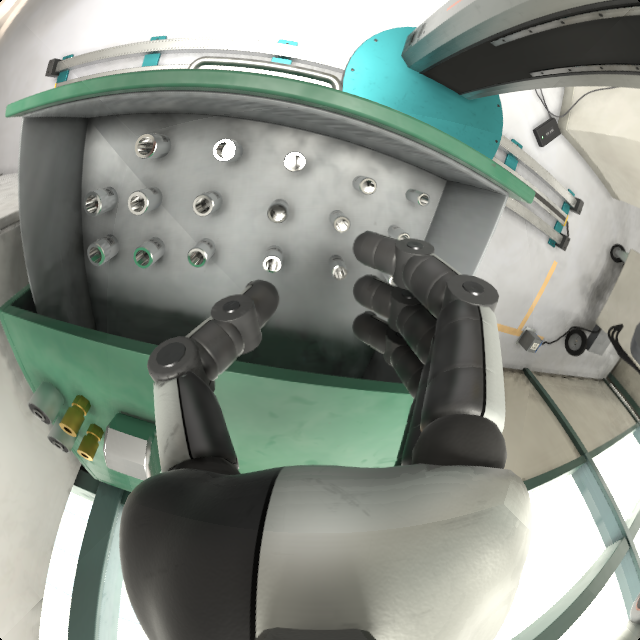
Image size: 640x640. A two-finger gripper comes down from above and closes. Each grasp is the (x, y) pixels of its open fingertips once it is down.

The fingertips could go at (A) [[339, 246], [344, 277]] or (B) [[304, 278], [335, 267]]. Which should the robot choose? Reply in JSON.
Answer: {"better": "A", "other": "finger_hits_object"}

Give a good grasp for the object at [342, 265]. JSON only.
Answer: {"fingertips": [[320, 269], [352, 257]]}

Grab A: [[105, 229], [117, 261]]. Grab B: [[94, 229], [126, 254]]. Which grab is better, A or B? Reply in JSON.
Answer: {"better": "A", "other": "blocked"}

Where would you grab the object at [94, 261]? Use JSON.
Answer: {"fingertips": [[106, 268], [113, 225]]}

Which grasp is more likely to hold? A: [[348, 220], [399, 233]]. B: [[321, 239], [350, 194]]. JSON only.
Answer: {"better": "B", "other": "finger_hits_object"}

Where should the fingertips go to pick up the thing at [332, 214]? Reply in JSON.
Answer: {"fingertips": [[323, 228], [352, 208]]}

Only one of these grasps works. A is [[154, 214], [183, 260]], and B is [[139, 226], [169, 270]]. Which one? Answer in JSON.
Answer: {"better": "B", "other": "slips"}

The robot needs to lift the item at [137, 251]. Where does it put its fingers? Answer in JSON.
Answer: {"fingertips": [[142, 233], [163, 265]]}

